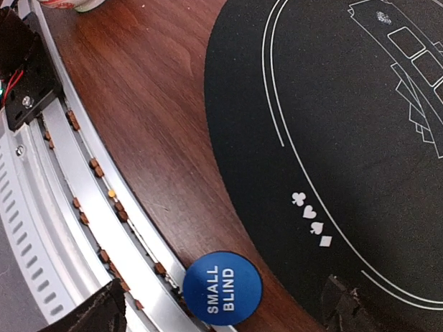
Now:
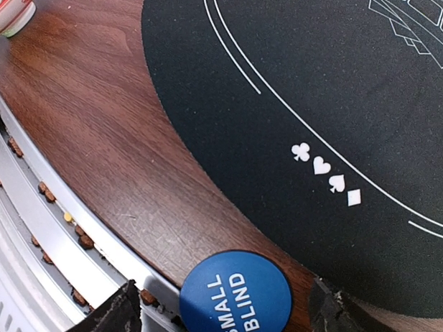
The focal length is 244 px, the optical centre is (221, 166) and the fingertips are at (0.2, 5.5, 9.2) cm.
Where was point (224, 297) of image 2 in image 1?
[216, 283]
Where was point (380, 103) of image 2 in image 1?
[371, 177]
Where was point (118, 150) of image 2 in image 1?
[166, 156]
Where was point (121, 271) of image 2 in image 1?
[145, 245]
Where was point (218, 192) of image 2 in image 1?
[233, 210]
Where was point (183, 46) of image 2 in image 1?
[236, 87]
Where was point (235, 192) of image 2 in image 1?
[245, 213]
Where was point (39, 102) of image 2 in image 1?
[104, 90]
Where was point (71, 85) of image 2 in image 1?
[136, 86]
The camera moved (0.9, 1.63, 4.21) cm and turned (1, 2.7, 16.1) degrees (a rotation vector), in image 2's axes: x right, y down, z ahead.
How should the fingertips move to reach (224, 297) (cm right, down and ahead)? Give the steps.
In image 1: (216, 283)
Lens distortion: too large to triangulate
Estimated depth ≈ 9.4 cm
Right of the camera ≈ 0.1 cm
Down from the camera ≈ 5.6 cm
From the fingertips = (right, down, depth) - fingertips = (0.1, 5.6, 9.4) - (0.2, 5.5, 9.2) = (-0.1, 0.1, 0.2) cm
Between the fingers? yes
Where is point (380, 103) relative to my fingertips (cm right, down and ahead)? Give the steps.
In image 1: (371, 177)
Lens distortion: too large to triangulate
Estimated depth ≈ 11.1 cm
Right of the camera ≈ 8.7 cm
Down from the camera ≈ -3.4 cm
From the fingertips = (right, down, depth) - fingertips = (8.7, -3.4, 11.1) - (0.2, 5.5, 9.2) = (8.5, -8.9, 1.9) cm
Between the fingers? no
